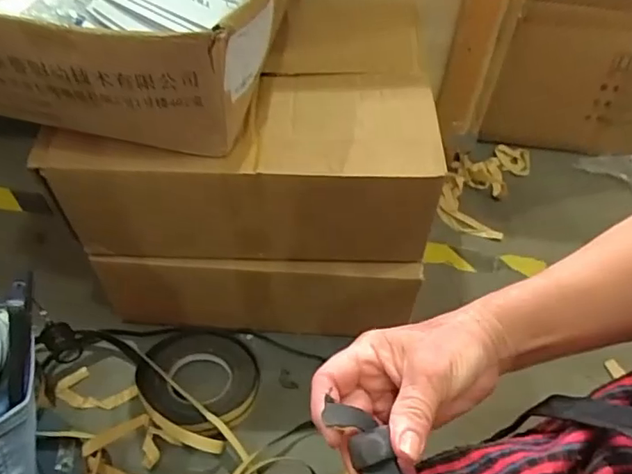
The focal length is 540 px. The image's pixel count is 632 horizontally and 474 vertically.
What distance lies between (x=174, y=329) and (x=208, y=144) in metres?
0.354

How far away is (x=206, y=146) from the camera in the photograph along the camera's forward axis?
1.893 feet

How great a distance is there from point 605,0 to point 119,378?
94.2cm

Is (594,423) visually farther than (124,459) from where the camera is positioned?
No

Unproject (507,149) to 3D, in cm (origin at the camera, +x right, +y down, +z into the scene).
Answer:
(37.5, -17.3, 108.3)

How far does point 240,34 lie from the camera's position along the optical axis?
498 mm

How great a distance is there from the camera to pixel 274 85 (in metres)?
0.679

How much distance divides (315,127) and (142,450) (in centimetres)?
45.9

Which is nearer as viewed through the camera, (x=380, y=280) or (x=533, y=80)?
(x=380, y=280)

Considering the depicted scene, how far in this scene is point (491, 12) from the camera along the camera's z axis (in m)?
0.789

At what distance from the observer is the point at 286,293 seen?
2.391 feet

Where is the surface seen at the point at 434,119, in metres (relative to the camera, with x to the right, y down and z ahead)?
(0.136, -0.135, 0.631)

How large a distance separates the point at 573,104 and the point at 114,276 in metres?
0.856

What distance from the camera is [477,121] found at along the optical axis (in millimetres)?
964

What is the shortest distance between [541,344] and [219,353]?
54.1 cm

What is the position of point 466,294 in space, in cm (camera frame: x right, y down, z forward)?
(24.7, 9.4, 90.4)

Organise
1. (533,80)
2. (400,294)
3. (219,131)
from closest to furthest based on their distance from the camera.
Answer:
(219,131) → (400,294) → (533,80)

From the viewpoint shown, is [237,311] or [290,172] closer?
[290,172]

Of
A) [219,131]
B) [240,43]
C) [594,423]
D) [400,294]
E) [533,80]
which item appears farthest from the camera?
[533,80]

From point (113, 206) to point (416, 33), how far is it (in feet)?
1.621

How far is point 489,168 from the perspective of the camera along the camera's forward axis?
3.453 ft

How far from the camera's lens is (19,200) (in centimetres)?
96.9

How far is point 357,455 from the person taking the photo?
11.19 inches
